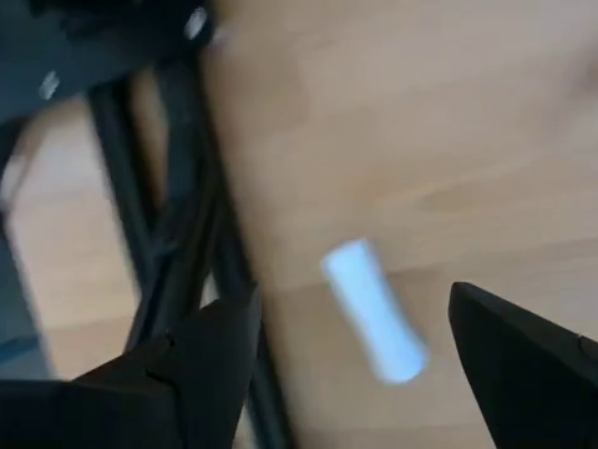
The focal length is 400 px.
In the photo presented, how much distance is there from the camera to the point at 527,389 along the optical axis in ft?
0.230

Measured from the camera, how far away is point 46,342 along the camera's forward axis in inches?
12.51

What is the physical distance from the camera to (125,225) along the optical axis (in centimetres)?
26.1

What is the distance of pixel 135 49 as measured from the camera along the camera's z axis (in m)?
0.232

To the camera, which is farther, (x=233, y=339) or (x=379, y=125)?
(x=379, y=125)

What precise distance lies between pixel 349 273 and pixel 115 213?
6.17 inches

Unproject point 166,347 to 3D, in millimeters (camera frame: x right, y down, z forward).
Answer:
(-22, 21, 68)

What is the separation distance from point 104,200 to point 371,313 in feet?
0.631

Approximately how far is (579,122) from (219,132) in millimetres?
193

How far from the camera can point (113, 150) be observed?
253 millimetres

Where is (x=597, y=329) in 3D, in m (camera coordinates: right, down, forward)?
(0.155, 0.055, 0.205)

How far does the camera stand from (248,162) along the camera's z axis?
245 millimetres

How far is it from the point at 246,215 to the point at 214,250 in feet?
0.099

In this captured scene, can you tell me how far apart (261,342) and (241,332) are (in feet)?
0.581

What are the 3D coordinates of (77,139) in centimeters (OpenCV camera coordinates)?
(-15.0, -5.8, 27.4)

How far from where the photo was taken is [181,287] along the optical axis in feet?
0.690

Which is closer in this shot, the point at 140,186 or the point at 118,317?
the point at 140,186

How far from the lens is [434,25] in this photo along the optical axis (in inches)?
8.05

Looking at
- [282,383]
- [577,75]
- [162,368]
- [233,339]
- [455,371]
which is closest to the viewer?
[162,368]

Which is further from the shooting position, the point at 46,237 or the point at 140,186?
the point at 46,237

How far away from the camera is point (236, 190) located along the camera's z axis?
0.250 meters

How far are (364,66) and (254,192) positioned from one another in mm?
95

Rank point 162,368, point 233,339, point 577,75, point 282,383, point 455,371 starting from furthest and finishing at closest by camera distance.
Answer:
point 282,383 → point 455,371 → point 577,75 → point 233,339 → point 162,368
